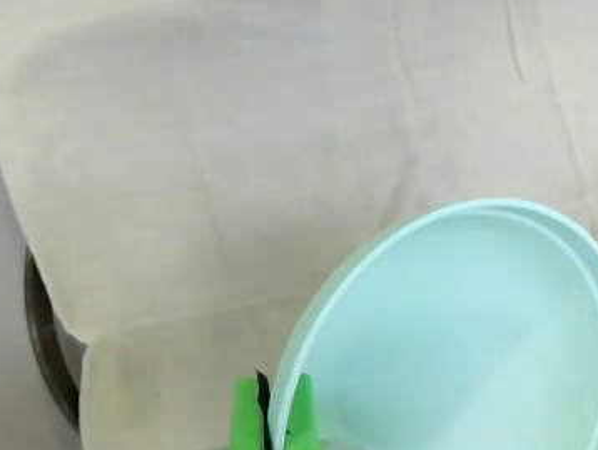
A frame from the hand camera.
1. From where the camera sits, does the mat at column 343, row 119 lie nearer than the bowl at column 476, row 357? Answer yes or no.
no
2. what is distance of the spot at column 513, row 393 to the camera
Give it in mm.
173 millimetres
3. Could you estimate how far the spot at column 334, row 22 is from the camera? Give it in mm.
319 millimetres
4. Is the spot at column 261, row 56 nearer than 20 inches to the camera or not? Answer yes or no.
yes
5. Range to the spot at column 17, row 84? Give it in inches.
10.4 inches
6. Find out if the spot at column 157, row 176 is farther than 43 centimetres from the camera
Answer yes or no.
no
